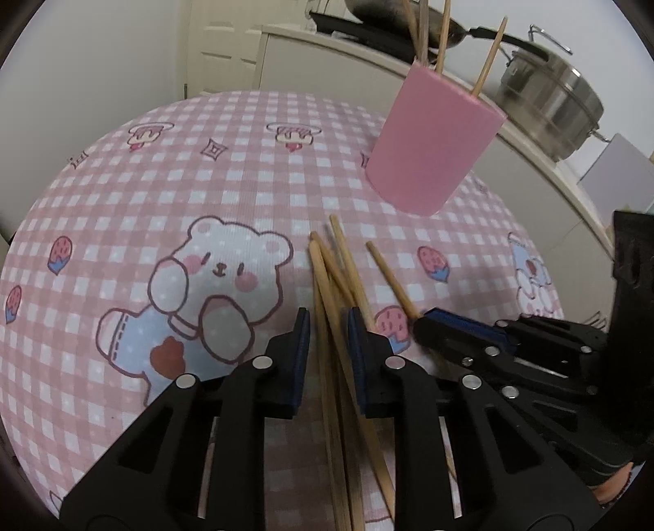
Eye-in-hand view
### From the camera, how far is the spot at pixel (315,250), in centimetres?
Its depth is about 12.7cm.

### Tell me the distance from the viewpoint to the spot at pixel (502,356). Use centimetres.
I'd estimate 7.6cm.

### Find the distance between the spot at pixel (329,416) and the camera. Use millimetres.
86mm, roughly.

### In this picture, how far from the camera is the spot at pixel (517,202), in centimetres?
That's 34.9cm.

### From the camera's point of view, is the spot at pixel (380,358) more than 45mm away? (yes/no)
Yes

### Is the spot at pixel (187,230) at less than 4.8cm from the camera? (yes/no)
No

